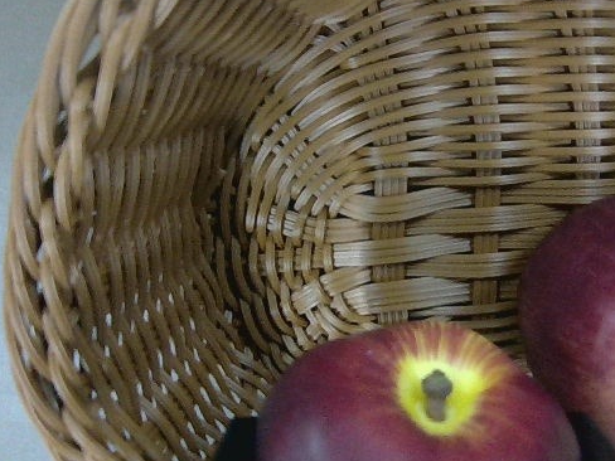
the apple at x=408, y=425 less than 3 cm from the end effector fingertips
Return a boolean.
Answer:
False
